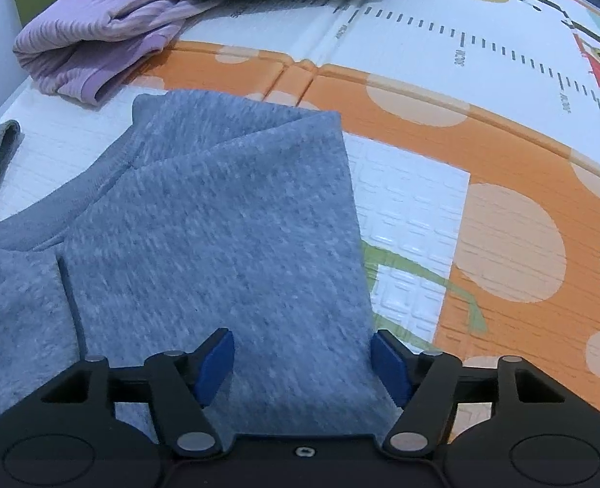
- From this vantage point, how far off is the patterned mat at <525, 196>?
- 0.214 meters
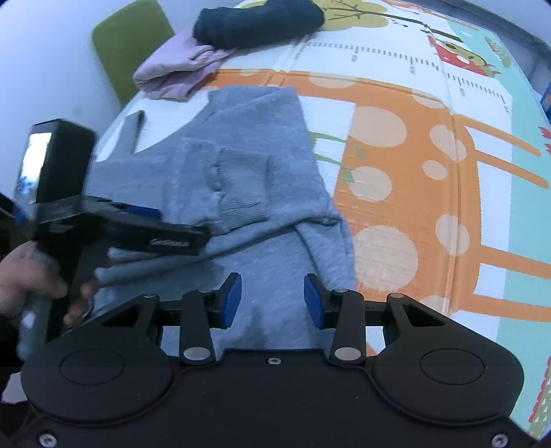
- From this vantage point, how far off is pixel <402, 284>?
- 0.214 meters
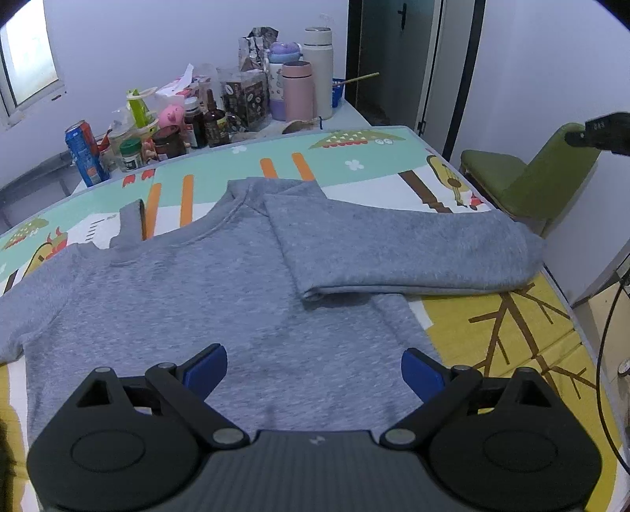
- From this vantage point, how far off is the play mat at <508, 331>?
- 0.297 meters
